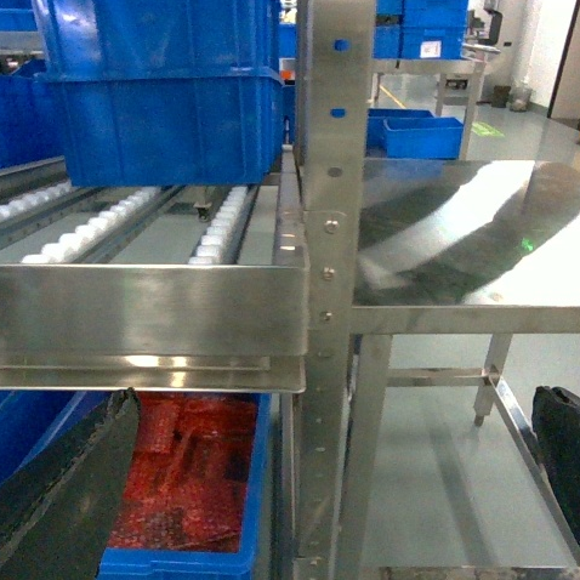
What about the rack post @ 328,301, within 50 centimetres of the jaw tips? yes
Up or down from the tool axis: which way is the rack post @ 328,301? down
